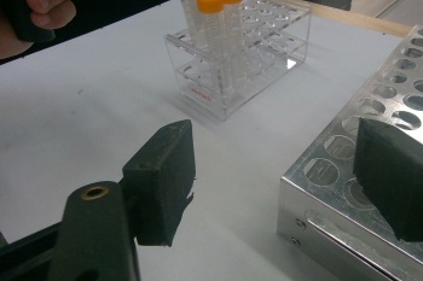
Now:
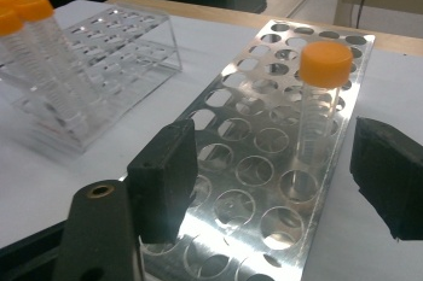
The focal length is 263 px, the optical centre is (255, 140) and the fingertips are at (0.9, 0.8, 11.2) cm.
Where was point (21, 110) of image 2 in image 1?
[182, 75]
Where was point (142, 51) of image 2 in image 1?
[277, 40]
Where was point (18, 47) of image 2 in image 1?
[212, 24]
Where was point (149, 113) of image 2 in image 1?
[278, 96]
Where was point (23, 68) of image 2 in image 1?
[208, 41]
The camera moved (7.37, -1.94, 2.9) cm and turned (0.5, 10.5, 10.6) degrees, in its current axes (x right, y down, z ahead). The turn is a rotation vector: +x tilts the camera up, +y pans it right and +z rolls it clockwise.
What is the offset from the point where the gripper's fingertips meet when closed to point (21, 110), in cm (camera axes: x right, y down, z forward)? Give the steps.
Same point in image 1: (182, 75)
Lens distortion: small
Corrected for the turn = (182, 75) rotated by (-0.5, -10.5, -10.6) degrees = (115, 93)
Disparity in x = 115 - 21 = 94 px
Pixels from centre = 115 - 255 = -140 px
Depth = (focal length * move right - pixels from centre * move ahead) / disparity = (263 * 7.37 - (-140) * 2.9) / 94 = (1938.31 - (-406)) / 94 = 2344.31 / 94 = 24.9 cm
Right of the camera ~ -22.4 cm
Down from the camera ~ -2.9 cm
From the fingertips = (right, down, depth) - fingertips = (-22.4, -2.9, 24.9) - (0.9, 0.8, 11.2) = (-23.3, -3.7, 13.7) cm
Would closing now pinch that exact spot? no
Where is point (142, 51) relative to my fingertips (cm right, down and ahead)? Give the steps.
Same point in image 1: (277, 40)
Lens distortion: small
Corrected for the turn = (277, 40) rotated by (-0.5, -10.5, -10.6) degrees = (210, 44)
Disparity in x = 210 - 142 = 68 px
Pixels from centre = 210 - 255 = -45 px
Depth = (focal length * move right - pixels from centre * move ahead) / disparity = (263 * 7.37 - (-45) * 2.9) / 68 = (1938.31 - (-130.5)) / 68 = 2068.81 / 68 = 30.4 cm
Right of the camera ~ -13.2 cm
Down from the camera ~ -10.4 cm
From the fingertips = (right, down, depth) - fingertips = (-13.2, -10.4, 30.4) - (0.9, 0.8, 11.2) = (-14.1, -11.2, 19.2) cm
Would closing now pinch that exact spot? no
